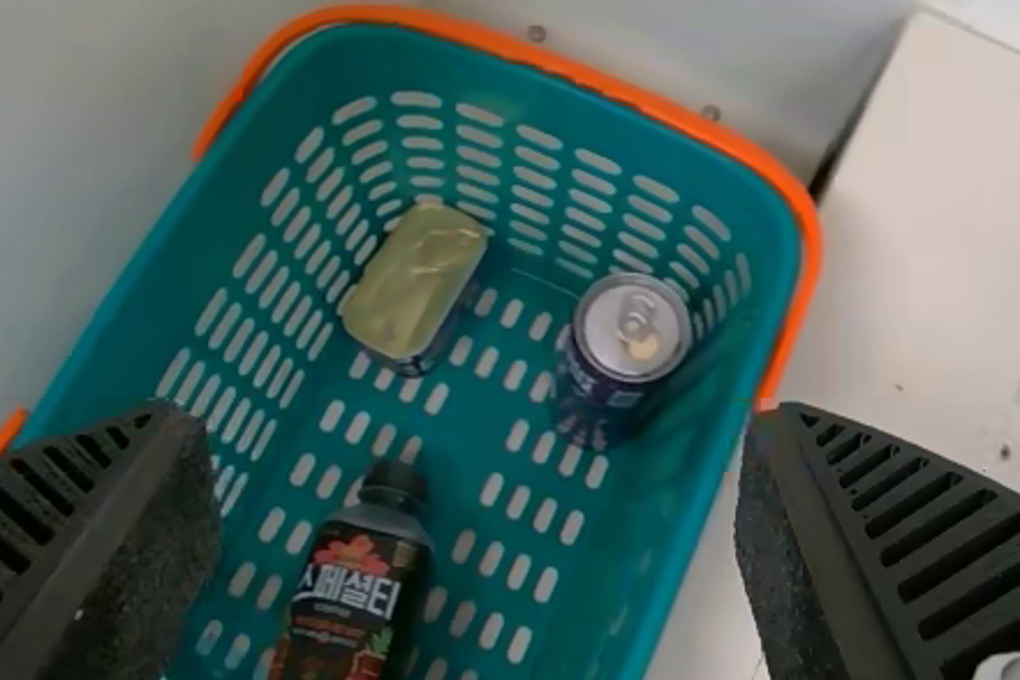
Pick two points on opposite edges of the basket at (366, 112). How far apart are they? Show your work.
Physical size ~ 25.5 cm
Opposite edges: (63, 368), (669, 608)
Size in the image = sqrt((669 - 63)**2 + (608 - 368)**2) = 652 px
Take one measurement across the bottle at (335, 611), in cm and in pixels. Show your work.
Physical size ~ 6.4 cm
Opposite edges: (292, 598), (413, 635)
Size in the image = sqrt((413 - 292)**2 + (635 - 598)**2) = 127 px
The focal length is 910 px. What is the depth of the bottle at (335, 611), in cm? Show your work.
Depth = focal length * physical size / size in the image = 910 * 6.4 / 127 = 45.9 cm
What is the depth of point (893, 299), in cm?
44.8
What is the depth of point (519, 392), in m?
0.57
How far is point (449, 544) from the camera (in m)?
0.54
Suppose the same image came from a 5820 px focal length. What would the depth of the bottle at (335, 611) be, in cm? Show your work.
Depth = focal length * physical size / size in the image = 5820 * 6.4 / 127 = 293.3 cm
